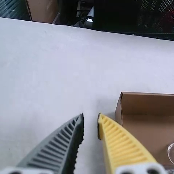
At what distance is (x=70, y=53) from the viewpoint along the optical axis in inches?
11.72

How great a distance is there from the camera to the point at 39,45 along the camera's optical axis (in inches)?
11.84

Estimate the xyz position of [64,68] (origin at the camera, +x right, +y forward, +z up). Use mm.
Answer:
(-38, 279, 30)

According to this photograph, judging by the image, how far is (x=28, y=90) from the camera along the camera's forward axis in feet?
0.829

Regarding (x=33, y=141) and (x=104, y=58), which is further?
(x=104, y=58)

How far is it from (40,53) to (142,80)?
0.604ft

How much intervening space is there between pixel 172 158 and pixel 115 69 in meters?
0.160

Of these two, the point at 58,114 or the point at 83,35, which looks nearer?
the point at 58,114

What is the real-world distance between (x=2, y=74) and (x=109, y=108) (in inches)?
6.91

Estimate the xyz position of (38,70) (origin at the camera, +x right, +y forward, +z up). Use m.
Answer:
(-0.080, 0.273, 0.028)

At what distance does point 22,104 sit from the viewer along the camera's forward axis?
24.1cm

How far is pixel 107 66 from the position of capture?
0.291 meters

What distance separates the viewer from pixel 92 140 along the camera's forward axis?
0.725ft

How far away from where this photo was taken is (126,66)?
0.969ft

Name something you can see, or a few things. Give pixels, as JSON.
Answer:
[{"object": "box", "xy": [151, 108]}]

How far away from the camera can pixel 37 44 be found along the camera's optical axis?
11.84 inches

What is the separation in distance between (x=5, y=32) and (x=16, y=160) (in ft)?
0.736
